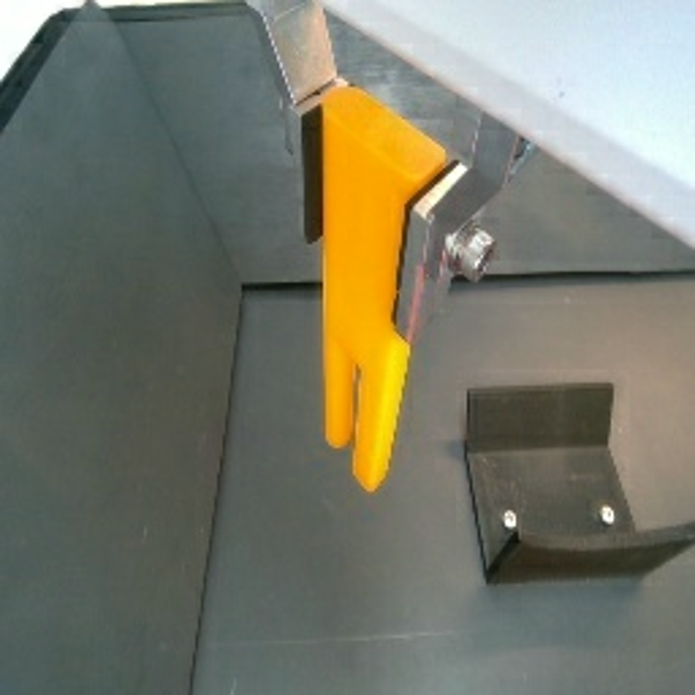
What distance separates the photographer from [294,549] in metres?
0.327

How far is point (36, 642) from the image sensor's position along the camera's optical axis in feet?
0.746

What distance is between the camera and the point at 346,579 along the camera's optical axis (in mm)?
317

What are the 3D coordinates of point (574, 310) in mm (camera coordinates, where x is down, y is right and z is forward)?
(-30, 238, 428)

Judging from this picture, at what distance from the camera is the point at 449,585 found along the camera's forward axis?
0.313 meters

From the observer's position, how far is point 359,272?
0.497ft

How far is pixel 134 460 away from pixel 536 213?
404mm

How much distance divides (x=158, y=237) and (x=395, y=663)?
319 millimetres

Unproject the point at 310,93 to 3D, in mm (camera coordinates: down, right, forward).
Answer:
(-60, -9, 131)

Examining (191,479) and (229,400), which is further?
(229,400)

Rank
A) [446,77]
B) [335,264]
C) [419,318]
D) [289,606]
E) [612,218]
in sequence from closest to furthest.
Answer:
[446,77], [419,318], [335,264], [289,606], [612,218]

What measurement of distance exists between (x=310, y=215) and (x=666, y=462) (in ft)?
1.194

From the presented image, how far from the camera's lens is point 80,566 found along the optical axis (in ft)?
0.829

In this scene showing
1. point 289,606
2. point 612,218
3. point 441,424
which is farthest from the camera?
point 612,218

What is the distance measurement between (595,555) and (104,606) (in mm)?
312

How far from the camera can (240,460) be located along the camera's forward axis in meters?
0.362

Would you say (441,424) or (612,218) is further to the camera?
(612,218)

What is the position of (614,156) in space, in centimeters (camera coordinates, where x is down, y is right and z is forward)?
(-2.3, 4.3, 6.5)

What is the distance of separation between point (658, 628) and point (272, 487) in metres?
0.291

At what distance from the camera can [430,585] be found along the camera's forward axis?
1.029 feet

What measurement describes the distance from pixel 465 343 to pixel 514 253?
0.093 meters

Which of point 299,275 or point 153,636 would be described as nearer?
point 153,636

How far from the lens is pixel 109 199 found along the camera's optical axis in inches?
13.60
